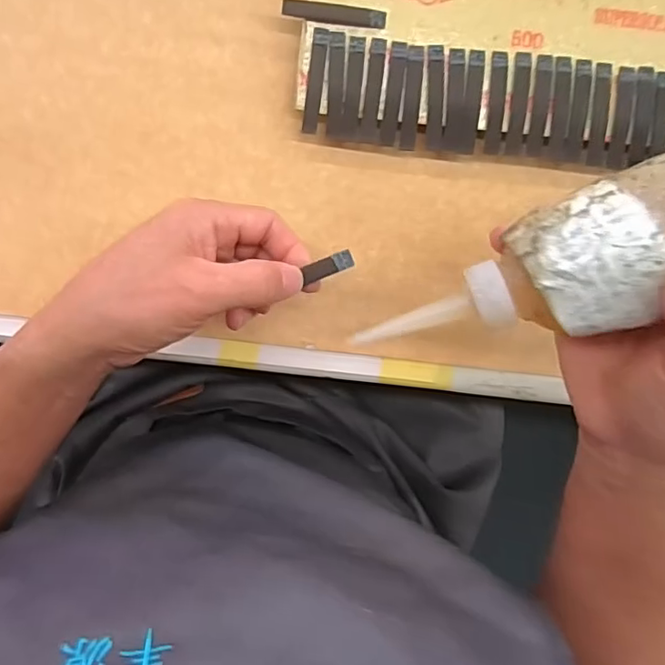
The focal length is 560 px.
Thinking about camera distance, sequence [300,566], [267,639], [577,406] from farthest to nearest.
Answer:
[577,406], [300,566], [267,639]

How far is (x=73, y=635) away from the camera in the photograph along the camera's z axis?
0.708 ft

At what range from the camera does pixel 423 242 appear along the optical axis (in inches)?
14.14

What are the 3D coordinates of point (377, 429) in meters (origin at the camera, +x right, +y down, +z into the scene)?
(0.036, 0.082, 0.518)

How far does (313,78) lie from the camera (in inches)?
12.20

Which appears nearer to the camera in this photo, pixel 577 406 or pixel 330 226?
pixel 577 406

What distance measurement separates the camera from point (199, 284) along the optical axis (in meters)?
0.237

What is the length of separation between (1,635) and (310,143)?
28.4 centimetres

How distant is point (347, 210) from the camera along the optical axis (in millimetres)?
341

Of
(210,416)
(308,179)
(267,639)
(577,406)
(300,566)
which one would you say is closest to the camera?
(267,639)

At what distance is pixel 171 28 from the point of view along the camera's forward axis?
302mm

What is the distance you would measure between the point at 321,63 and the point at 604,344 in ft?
0.685

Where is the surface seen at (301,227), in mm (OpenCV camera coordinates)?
(-20, -67, 339)

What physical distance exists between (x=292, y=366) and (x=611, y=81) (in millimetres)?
256

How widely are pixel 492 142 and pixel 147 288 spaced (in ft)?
0.735

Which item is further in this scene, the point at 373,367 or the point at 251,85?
the point at 373,367

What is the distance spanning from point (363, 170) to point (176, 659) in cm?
26.4

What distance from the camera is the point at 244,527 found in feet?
0.950

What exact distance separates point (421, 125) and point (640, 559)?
0.814 feet

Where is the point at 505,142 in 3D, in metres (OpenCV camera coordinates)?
(0.101, -0.116, 0.335)

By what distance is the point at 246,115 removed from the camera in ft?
1.057

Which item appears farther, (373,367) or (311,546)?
(373,367)

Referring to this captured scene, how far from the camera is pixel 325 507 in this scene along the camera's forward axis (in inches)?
12.98
